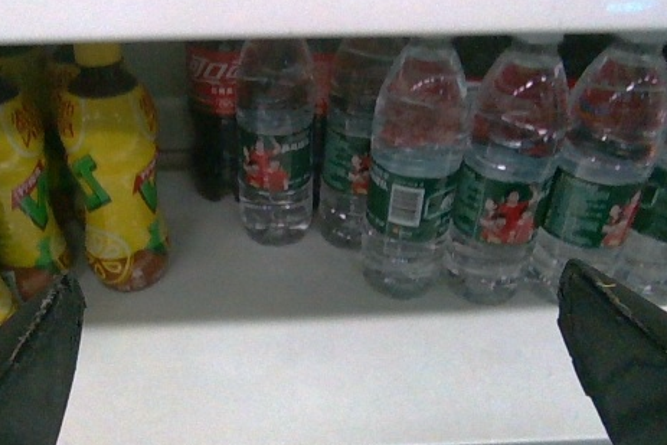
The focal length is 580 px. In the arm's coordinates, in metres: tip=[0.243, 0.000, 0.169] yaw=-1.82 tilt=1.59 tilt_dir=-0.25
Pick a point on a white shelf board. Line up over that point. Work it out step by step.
White shelf board: at (257, 376)
Going straight down, the gripper lands: below the picture
Error right in the picture ≈ -0.018 m
Error up in the picture ≈ 0.195 m
Picture right, in the arm's axes = (cos(yaw), sin(yaw)) = (cos(-1.82), sin(-1.82)) = (-0.247, -0.969)
Picture up, in the arm's axes = (-sin(yaw), cos(yaw)) = (0.969, -0.247)
Move = error right × picture right + error up × picture up = -0.018 × (-0.247, -0.969) + 0.195 × (0.969, -0.247) = (0.193, -0.031) m
Goal = tip + move = (0.243, 0.000) + (0.193, -0.031) = (0.436, -0.031) m
Distance to move = √(0.193² + (-0.031)²) = 0.195 m
Already lined up (within 0.02 m)? 0.195 ≥ 0.02, so no
